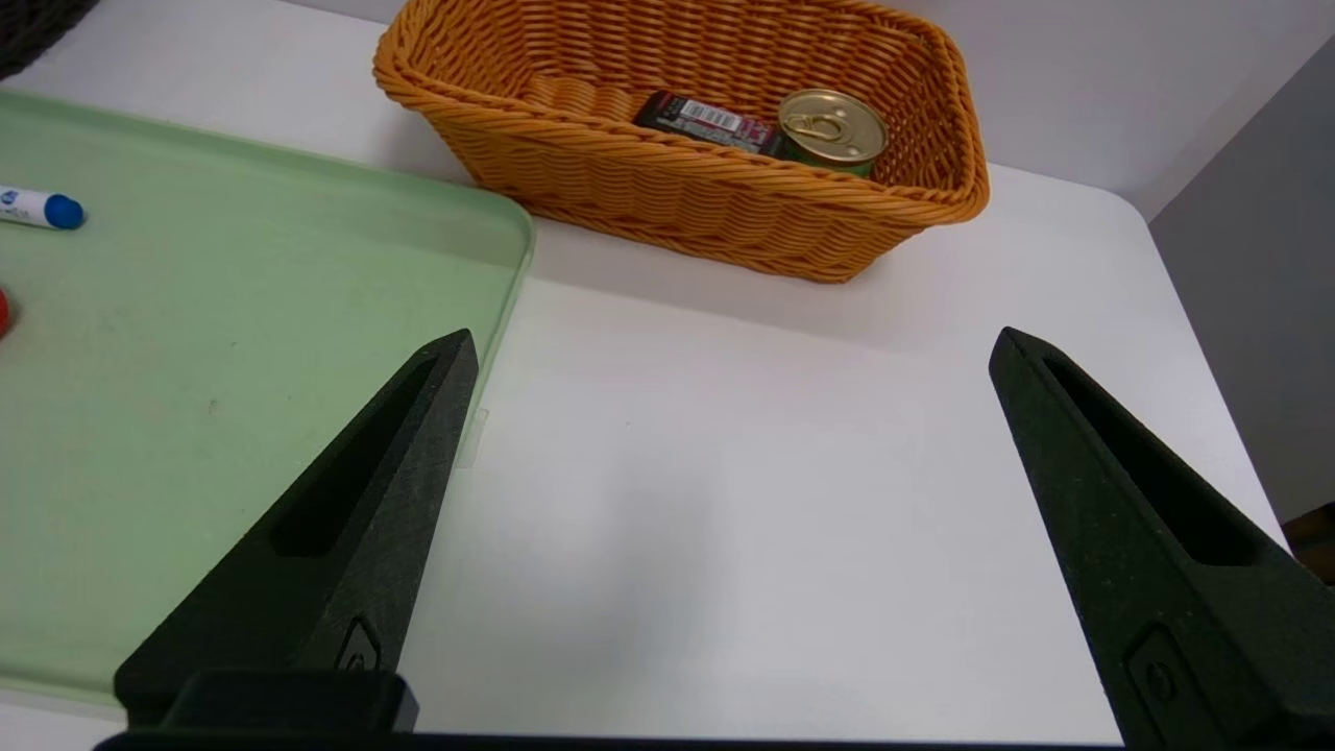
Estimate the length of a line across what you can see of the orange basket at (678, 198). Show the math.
Actual size ≈ 26.7 cm
Edges: (444, 141), (981, 141)
Size in the image = 981 - 444 = 537 px
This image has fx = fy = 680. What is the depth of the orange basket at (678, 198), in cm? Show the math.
Depth = focal length * actual size / size in the image = 680 * 26.7 / 537 = 33.8 cm
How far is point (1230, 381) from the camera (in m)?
0.708
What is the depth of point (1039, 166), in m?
0.494
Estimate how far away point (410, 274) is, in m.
0.340
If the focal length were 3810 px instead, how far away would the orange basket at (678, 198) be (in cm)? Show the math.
Depth = focal length * actual size / size in the image = 3810 * 26.7 / 537 = 189.4 cm
